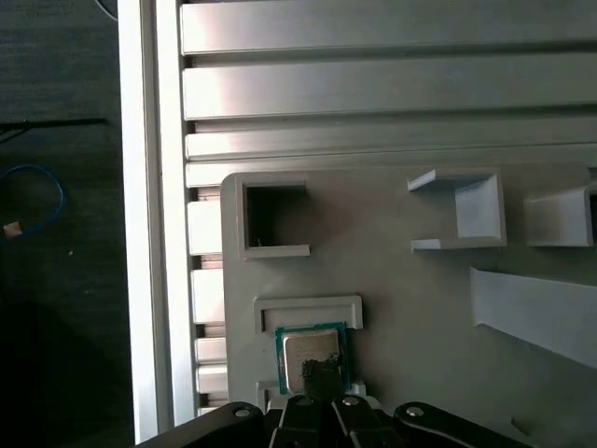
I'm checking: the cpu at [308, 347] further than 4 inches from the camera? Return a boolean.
True
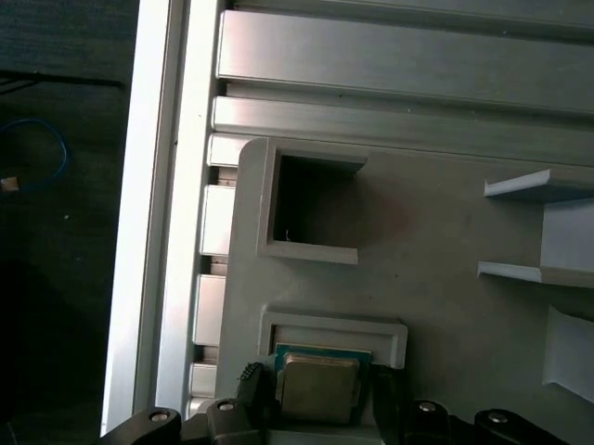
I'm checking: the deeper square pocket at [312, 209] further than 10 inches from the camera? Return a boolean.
False
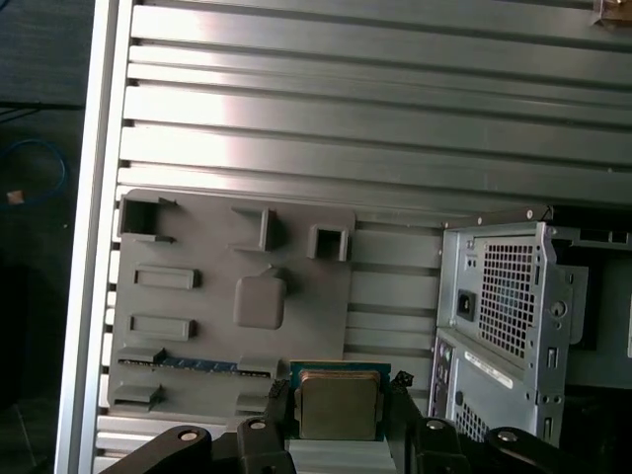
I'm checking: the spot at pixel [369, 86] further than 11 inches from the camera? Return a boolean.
True
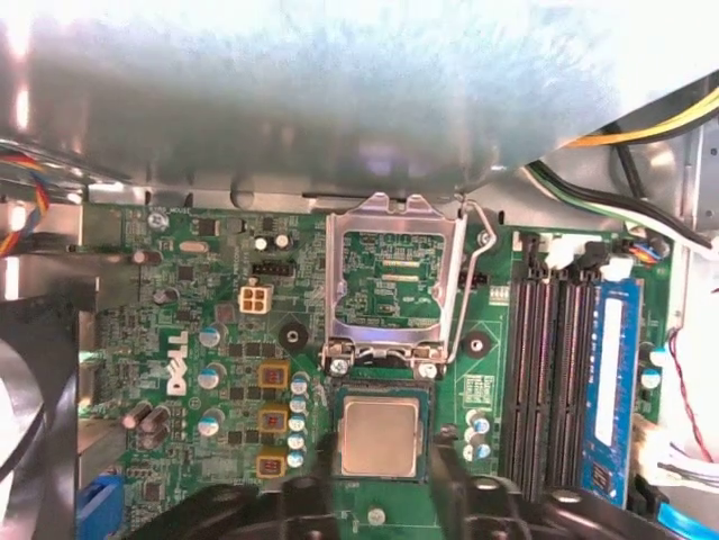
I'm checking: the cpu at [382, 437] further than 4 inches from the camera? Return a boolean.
True
